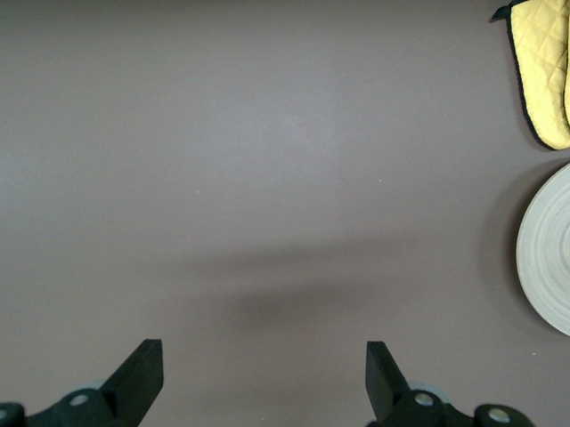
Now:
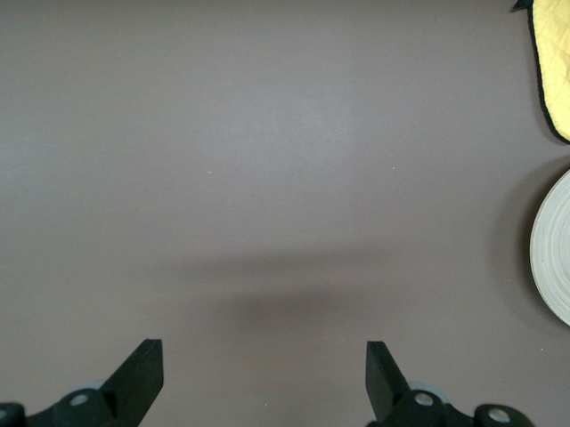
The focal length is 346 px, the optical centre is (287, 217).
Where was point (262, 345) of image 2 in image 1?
[256, 357]
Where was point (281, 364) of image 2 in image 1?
[276, 374]
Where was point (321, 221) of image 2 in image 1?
[310, 234]
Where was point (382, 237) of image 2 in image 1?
[371, 248]
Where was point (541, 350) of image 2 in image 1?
[531, 352]
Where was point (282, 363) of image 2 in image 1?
[277, 373]
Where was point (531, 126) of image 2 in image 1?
[514, 134]
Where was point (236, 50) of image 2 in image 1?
[220, 68]
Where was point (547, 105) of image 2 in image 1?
[529, 113]
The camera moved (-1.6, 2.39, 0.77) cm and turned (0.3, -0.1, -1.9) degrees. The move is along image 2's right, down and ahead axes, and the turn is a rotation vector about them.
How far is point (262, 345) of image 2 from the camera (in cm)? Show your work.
Same point in image 1: (256, 357)
Lens distortion: small
Corrected for the turn = (256, 357) rotated by (-0.3, 0.1, 1.9) degrees = (252, 358)
Disparity in y = 358 - 345 = 13 px
Pixels from centre = 358 - 217 = 141 px
Depth = (focal length * move down - pixels from centre * move ahead) / disparity = (346 * 2.39 - 141 * 0.77) / 13 = (826.94 - 108.57) / 13 = 718.37 / 13 = 55.3 cm
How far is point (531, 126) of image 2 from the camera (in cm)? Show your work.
Same point in image 1: (514, 134)
Lens distortion: small
Corrected for the turn = (514, 134) rotated by (-0.3, 0.1, 1.9) degrees = (517, 143)
Disparity in y = 143 - 126 = 17 px
Pixels from centre = 143 - 217 = -74 px
Depth = (focal length * move down - pixels from centre * move ahead) / disparity = (346 * 2.39 - (-74) * 0.77) / 17 = (826.94 - (-56.98)) / 17 = 883.92 / 17 = 52.0 cm
